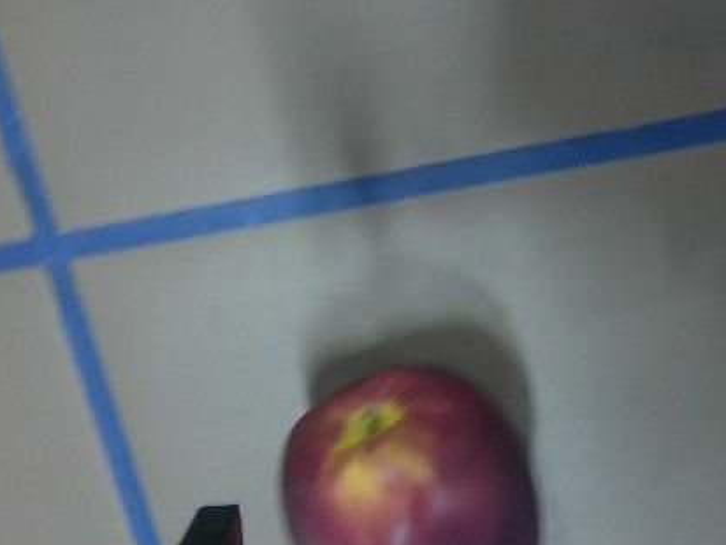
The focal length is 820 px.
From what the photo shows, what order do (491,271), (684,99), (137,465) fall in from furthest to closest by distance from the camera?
(137,465) → (491,271) → (684,99)

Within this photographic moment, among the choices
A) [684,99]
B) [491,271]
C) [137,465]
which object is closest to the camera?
[684,99]

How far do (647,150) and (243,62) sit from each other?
128mm

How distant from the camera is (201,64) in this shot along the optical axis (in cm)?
25.4

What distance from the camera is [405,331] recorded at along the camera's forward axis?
0.889 feet

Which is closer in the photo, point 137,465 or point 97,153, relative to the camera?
point 97,153

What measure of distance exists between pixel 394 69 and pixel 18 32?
0.118 meters

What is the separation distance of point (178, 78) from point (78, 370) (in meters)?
0.107

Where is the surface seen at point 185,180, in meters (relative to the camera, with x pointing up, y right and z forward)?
(0.030, -0.057, 0.266)

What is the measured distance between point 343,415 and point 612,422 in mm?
94

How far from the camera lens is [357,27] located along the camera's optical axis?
245mm

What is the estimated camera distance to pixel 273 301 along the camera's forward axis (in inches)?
10.78

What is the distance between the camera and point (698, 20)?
23.2 cm

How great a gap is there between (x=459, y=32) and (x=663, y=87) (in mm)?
64

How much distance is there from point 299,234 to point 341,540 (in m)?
0.095

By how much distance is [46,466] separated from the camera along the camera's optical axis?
30.3 centimetres

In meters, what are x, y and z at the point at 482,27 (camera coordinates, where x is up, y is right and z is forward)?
(0.074, 0.036, 0.240)

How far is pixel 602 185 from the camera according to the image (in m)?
0.249

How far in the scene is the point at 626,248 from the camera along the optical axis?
25.4 centimetres

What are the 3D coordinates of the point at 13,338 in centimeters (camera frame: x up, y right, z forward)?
(-2.2, -11.9, 29.0)

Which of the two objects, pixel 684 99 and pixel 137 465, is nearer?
pixel 684 99

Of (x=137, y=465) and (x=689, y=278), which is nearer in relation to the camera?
(x=689, y=278)

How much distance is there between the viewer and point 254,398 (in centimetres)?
28.5
